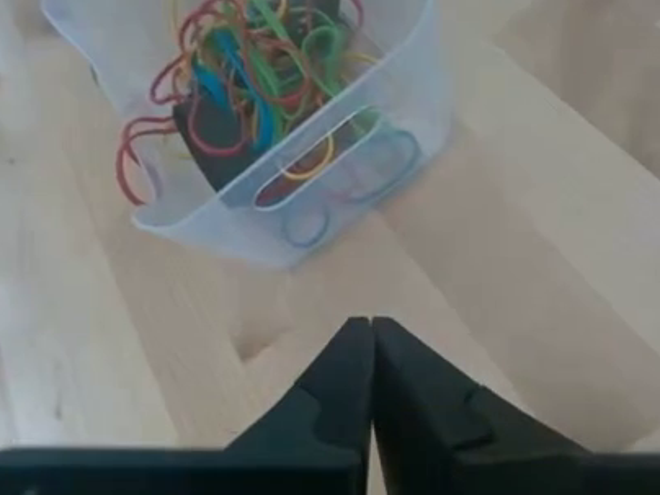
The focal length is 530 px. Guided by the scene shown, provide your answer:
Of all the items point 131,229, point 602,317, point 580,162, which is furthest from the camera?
point 131,229

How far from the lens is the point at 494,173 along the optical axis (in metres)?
0.234

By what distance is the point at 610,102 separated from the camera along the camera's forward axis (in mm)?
225

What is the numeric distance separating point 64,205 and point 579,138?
30.2cm

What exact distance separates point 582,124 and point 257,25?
0.161 metres

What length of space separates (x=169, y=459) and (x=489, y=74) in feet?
0.826

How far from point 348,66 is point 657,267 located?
172 mm

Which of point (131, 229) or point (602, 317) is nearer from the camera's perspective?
point (602, 317)

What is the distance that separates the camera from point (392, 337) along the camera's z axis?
94 mm

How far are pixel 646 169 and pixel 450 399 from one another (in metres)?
0.183

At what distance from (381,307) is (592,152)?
108mm

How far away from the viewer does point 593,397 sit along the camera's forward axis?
0.624ft

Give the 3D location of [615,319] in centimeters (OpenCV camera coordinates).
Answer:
(10.5, 2.6, 19.6)

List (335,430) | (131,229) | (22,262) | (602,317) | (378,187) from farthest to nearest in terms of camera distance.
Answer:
(22,262), (131,229), (378,187), (602,317), (335,430)

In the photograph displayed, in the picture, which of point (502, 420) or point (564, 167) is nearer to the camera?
point (502, 420)

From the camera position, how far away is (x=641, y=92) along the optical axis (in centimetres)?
22.1

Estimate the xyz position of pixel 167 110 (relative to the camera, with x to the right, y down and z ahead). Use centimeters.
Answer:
(-10.1, -8.5, 33.1)

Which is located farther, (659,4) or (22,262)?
(22,262)

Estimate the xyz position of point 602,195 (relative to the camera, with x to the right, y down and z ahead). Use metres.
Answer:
(0.108, -0.021, 0.213)

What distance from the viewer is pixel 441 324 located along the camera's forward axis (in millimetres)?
221

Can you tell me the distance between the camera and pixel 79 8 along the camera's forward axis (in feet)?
0.954

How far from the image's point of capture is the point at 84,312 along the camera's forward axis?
30.4 cm

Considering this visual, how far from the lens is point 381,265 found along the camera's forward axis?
9.46 inches
